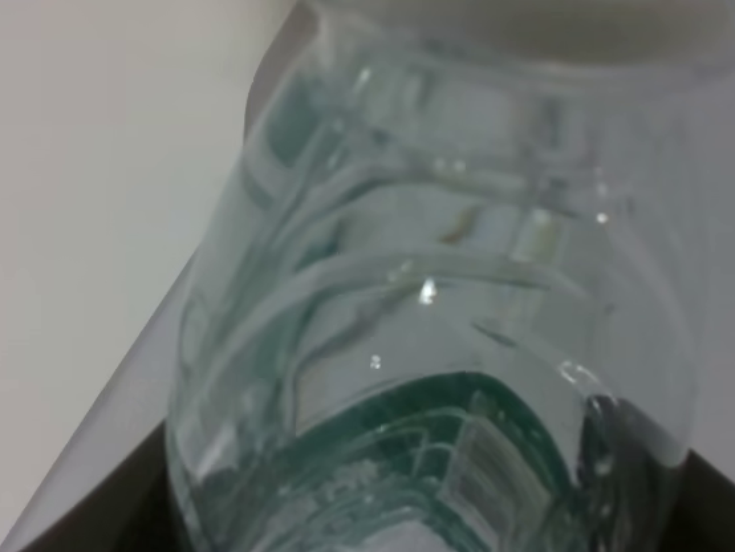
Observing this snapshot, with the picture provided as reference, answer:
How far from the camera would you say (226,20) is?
0.829 feet

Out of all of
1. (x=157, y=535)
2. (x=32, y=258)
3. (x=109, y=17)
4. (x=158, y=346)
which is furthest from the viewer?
(x=158, y=346)

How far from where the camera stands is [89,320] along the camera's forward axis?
0.316 m

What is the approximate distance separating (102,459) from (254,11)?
8.08 inches

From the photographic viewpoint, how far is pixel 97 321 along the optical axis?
0.321 metres

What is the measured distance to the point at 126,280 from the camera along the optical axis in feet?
1.029

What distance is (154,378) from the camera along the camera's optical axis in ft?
1.094

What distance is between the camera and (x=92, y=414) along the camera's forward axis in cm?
35.9

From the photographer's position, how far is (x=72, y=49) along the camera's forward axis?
0.227 m

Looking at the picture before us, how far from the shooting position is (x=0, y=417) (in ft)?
1.070

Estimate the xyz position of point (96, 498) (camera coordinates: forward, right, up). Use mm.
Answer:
(100, -34, -27)

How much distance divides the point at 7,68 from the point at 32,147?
1.17 inches

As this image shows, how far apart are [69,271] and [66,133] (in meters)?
0.063

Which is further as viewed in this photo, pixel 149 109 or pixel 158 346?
pixel 158 346

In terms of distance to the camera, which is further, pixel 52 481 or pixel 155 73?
pixel 52 481

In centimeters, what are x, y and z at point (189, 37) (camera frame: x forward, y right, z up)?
(24.9, -5.5, 7.3)

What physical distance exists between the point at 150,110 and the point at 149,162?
0.022 meters

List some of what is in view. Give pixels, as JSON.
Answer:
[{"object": "bottle", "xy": [434, 354]}]
